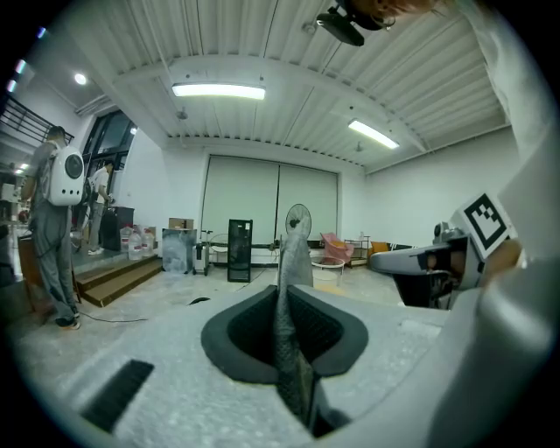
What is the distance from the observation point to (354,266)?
314.2cm

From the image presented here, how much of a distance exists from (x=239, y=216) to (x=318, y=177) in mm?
2442

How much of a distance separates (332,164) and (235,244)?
126.53 inches

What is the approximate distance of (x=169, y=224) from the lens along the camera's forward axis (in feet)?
7.982

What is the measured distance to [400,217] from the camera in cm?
267.4

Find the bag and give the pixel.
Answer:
(292, 249)

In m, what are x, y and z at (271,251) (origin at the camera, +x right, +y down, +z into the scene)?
(-0.208, 0.749, 3.066)

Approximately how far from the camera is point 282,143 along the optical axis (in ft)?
9.735

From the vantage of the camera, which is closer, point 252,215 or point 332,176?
point 252,215

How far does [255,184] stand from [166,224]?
2304 millimetres

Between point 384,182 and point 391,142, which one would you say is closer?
point 391,142

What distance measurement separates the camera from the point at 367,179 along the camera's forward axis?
376.8 cm

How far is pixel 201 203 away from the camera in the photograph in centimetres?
277.6

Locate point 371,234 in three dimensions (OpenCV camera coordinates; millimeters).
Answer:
(2731, 452, 3502)

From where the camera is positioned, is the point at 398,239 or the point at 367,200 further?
the point at 367,200

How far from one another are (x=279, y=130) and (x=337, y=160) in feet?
6.318

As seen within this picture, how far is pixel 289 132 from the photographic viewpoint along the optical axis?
2.539 meters

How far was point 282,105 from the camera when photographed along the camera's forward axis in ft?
5.867
